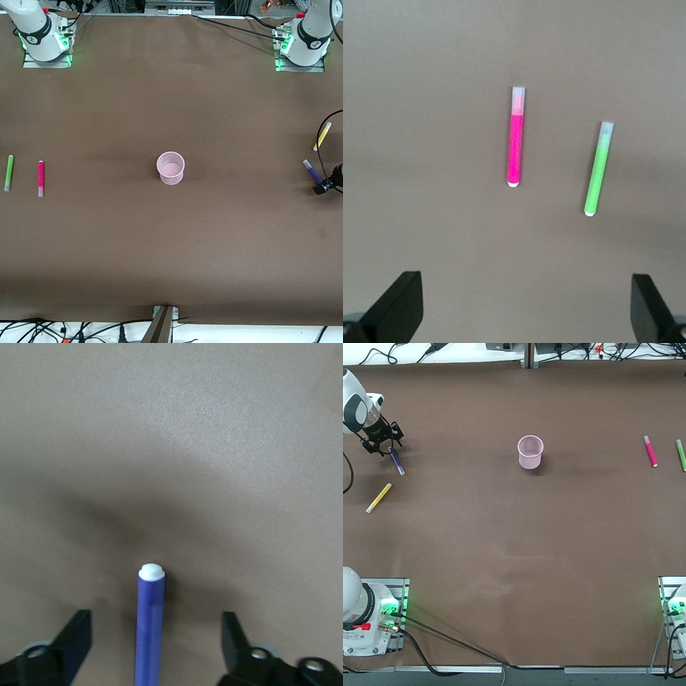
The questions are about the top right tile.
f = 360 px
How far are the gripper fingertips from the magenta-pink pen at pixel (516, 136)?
31.4 cm
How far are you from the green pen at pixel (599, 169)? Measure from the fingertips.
32.0 cm
